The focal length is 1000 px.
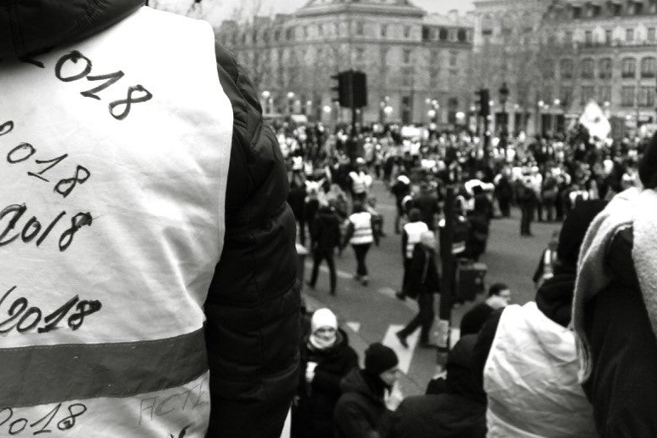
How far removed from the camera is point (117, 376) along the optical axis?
1293mm

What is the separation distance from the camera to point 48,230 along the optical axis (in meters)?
1.27

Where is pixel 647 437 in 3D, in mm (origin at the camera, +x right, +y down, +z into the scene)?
(662, 454, 2096)

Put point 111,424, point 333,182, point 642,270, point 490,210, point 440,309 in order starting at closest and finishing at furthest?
1. point 111,424
2. point 642,270
3. point 440,309
4. point 490,210
5. point 333,182

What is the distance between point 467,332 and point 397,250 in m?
15.1

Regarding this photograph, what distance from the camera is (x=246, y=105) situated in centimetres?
141

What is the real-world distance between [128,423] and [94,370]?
88mm

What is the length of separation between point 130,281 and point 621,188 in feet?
82.1

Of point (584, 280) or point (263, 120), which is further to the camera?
point (584, 280)

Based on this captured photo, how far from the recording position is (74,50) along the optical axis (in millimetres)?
1326

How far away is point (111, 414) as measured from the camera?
4.26 feet

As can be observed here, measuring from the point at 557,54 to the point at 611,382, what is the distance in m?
80.5

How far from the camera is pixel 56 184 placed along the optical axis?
1.28 meters

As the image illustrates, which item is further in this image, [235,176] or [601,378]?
[601,378]

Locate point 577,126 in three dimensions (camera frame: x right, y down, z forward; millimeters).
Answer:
(14901, -5555, 60430)

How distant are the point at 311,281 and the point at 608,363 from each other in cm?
1390

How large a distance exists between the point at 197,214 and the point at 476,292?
13.2 meters

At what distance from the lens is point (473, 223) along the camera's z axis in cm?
1760

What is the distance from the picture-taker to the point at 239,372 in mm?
1429

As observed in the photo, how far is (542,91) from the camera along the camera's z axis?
80353 millimetres

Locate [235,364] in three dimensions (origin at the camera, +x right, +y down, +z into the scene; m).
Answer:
(-0.13, 0.21, 1.43)

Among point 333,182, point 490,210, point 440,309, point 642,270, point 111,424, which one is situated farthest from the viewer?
point 333,182

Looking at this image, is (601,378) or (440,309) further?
(440,309)
